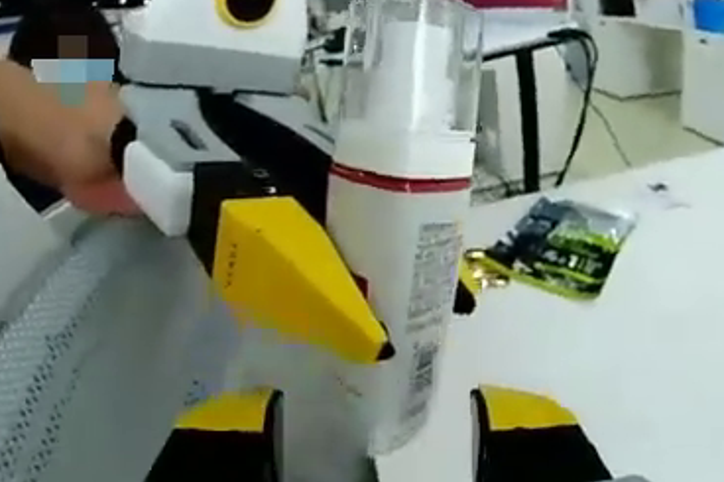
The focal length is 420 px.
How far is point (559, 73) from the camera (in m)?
1.817
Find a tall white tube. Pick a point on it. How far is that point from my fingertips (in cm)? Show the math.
Where the fingertips would meet: at (410, 380), depth ≈ 12.8 cm
Tall white tube: at (400, 183), depth ≈ 8.3 cm
Forward = object depth − fingertip depth = 8.3 − 12.8 = -4.5 cm
Right of the fingertips ≈ -0.6 cm
Down from the fingertips ≈ -6.1 cm
Straight-line distance = √(forward² + right² + down²) = √((-4.5)² + (-0.6)² + (-6.1)²) = 7.6 cm
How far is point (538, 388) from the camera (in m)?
0.236
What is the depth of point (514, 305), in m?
0.309
